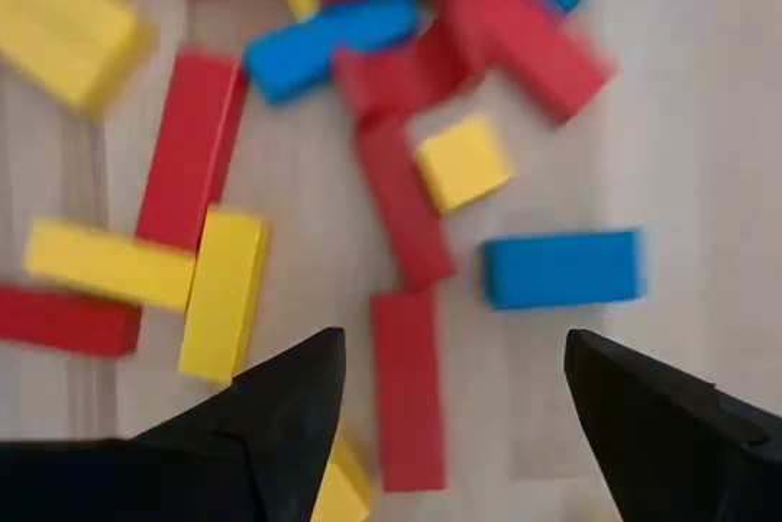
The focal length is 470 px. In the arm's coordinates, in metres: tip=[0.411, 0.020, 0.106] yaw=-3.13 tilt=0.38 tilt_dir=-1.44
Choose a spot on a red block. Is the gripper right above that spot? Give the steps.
Red block: at (401, 311)
Spot straight below the gripper: (450, 308)
Error right in the picture ≈ -0.022 m
Error up in the picture ≈ -0.001 m
Picture right, in the arm's axes = (cos(yaw), sin(yaw)) = (cos(-3.13), sin(-3.13)) = (-1.000, -0.012)
Picture up, in the arm's axes = (-sin(yaw), cos(yaw)) = (0.012, -1.000)
Move = error right · picture right + error up · picture up = -0.022 · (-1.000, -0.012) + (-0.001) · (0.012, -1.000) = (0.022, 0.001) m
New position = tip + move = (0.411, 0.020) + (0.022, 0.001) = (0.433, 0.021) m
Length of the move = √(0.022² + 0.001²) = 0.022 m
Lined up (within 0.02 m)? 0.022 ≥ 0.02, so no
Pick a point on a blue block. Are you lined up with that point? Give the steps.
Blue block: at (562, 268)
Spot straight below the gripper: (450, 308)
Error right in the picture ≈ 0.045 m
Error up in the picture ≈ 0.018 m
Picture right, in the arm's axes = (cos(yaw), sin(yaw)) = (cos(-3.13), sin(-3.13)) = (-1.000, -0.012)
Picture up, in the arm's axes = (-sin(yaw), cos(yaw)) = (0.012, -1.000)
Move = error right · picture right + error up · picture up = 0.045 · (-1.000, -0.012) + 0.018 · (0.012, -1.000) = (-0.045, -0.019) m
New position = tip + move = (0.411, 0.020) + (-0.045, -0.019) = (0.366, 0.001) m
Length of the move = √((-0.045)² + (-0.019)²) = 0.049 m
Lined up (within 0.02 m)? 0.049 ≥ 0.02, so no
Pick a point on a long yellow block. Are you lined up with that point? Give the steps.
Long yellow block: at (233, 241)
Spot straight below the gripper: (450, 308)
Error right in the picture ≈ -0.097 m
Error up in the picture ≈ 0.030 m
Picture right, in the arm's axes = (cos(yaw), sin(yaw)) = (cos(-3.13), sin(-3.13)) = (-1.000, -0.012)
Picture up, in the arm's axes = (-sin(yaw), cos(yaw)) = (0.012, -1.000)
Move = error right · picture right + error up · picture up = -0.097 · (-1.000, -0.012) + 0.030 · (0.012, -1.000) = (0.097, -0.029) m
New position = tip + move = (0.411, 0.020) + (0.097, -0.029) = (0.508, -0.009) m
Length of the move = √(0.097² + (-0.029)²) = 0.101 m
Lined up (within 0.02 m)? 0.101 ≥ 0.02, so no
